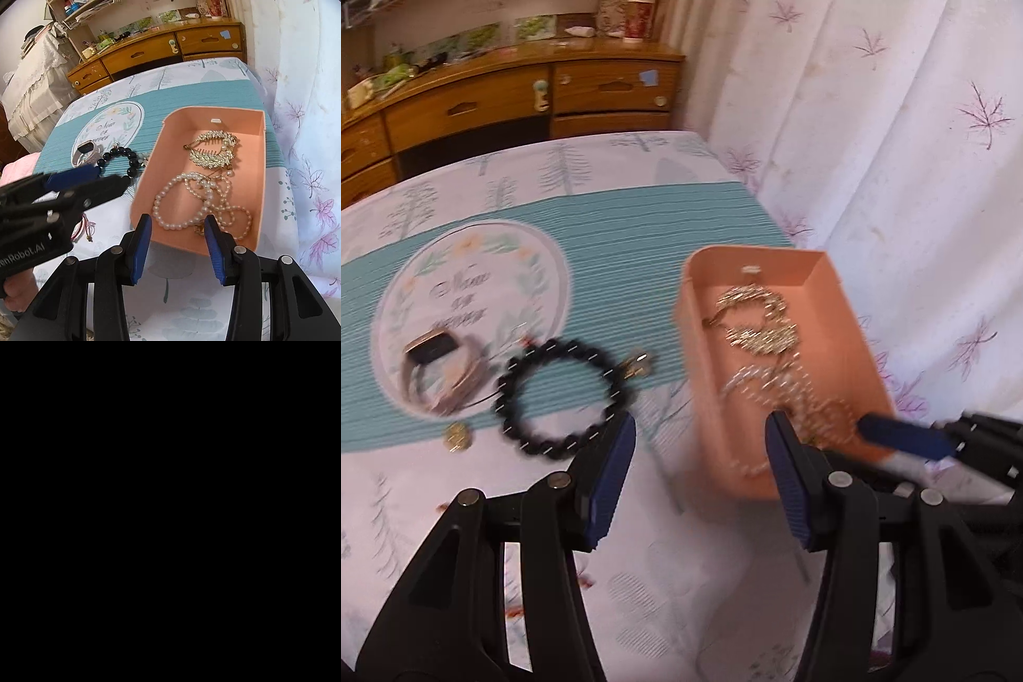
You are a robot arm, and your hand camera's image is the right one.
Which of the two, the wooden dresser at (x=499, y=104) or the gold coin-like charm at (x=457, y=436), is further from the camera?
The wooden dresser.
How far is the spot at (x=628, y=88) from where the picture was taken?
65.0cm.
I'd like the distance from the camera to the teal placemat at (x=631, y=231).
29.4cm.
